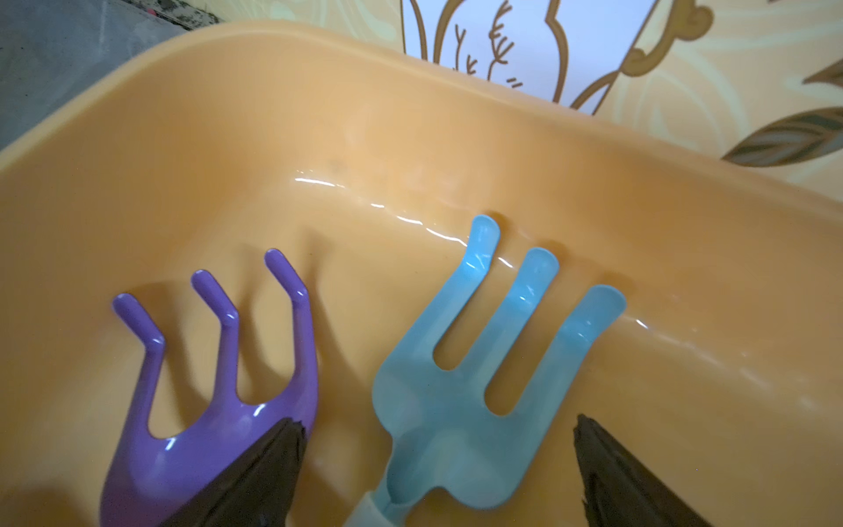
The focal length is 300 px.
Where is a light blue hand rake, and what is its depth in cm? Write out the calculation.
Pixel: (463, 449)
Opposite edges: (391, 353), (539, 443)
Size in pixels = √((539 − 391)² + (443 − 353)²) = 173 px
Physical size ≈ 6.6 cm
Depth = focal length × physical size / size in pixels = 300 × 6.6 / 173 = 11.4 cm
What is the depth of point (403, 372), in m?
0.123
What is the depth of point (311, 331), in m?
0.131
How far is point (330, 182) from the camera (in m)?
0.162
